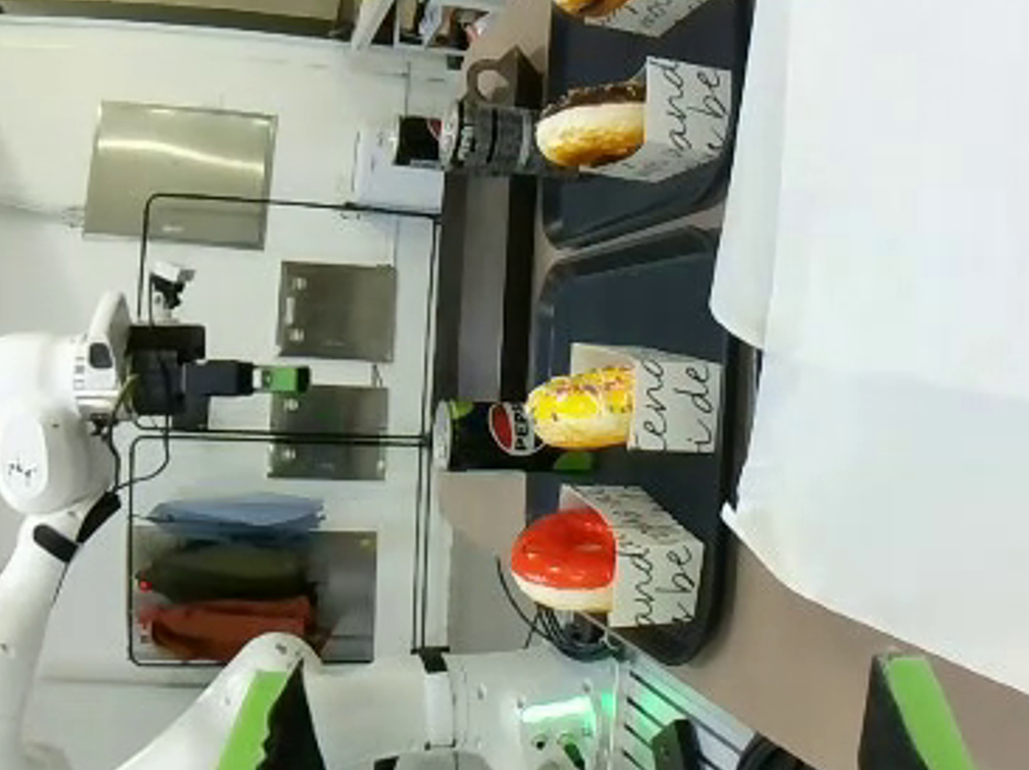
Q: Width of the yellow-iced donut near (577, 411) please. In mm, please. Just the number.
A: 41
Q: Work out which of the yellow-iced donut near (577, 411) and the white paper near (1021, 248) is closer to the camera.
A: white paper
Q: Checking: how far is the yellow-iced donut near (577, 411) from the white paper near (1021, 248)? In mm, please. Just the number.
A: 282
